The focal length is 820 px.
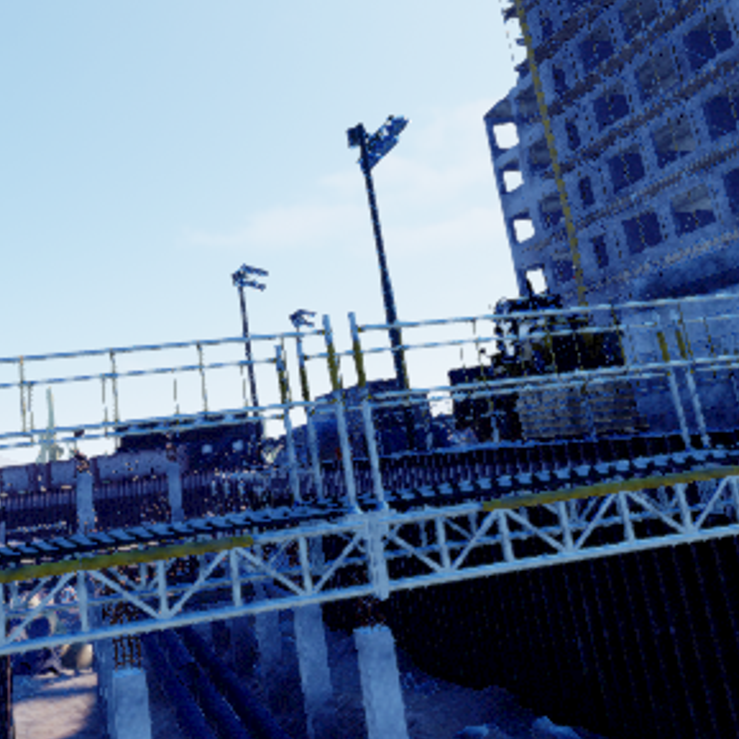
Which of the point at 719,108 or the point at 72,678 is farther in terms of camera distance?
the point at 719,108

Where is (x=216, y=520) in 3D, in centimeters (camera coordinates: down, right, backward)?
(110, -123, -642)

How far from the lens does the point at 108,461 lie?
70.3 meters

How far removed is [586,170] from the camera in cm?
5437

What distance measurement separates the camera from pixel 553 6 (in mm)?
54692

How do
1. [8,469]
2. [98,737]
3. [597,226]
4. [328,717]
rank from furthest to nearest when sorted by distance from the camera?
[8,469], [597,226], [98,737], [328,717]

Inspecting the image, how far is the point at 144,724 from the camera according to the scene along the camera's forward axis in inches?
629

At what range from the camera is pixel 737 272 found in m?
15.2

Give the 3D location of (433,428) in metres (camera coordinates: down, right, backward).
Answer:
(1.82, 2.01, -31.27)

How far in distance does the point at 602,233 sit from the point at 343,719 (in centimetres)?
3817

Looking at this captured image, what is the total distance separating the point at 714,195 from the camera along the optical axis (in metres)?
45.1

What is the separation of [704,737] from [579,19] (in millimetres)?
45496

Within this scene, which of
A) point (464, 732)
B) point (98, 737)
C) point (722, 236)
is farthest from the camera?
point (722, 236)

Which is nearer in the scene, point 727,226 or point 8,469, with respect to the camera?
point 727,226

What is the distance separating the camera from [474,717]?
21455mm

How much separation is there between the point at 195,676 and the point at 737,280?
19.8 metres

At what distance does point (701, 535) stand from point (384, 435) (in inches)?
932

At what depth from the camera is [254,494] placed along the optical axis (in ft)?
150

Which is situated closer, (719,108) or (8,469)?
(719,108)

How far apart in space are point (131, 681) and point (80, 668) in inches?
964

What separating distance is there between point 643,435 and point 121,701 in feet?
35.6

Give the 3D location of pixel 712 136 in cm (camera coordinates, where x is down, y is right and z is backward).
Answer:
(-1265, 1746, -4499)

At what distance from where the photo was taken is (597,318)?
5585 cm
